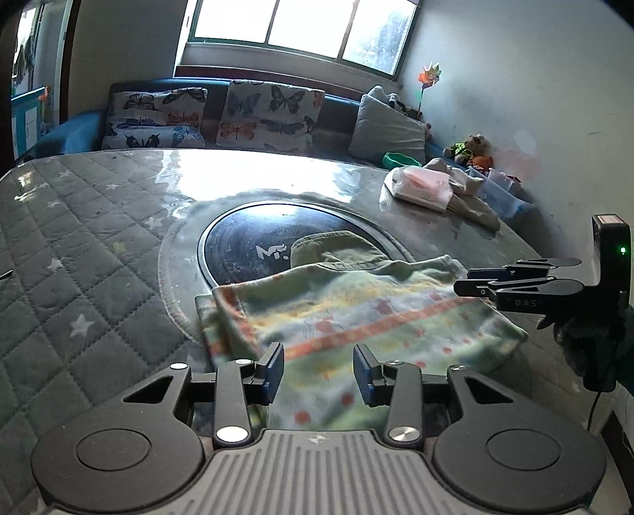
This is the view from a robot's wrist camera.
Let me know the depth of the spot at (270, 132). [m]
1.605 m
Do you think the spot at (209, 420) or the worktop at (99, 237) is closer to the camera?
The spot at (209, 420)
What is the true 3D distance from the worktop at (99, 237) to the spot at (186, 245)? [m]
0.109 m
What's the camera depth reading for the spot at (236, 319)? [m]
0.213 m
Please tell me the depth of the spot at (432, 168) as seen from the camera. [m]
0.661 m
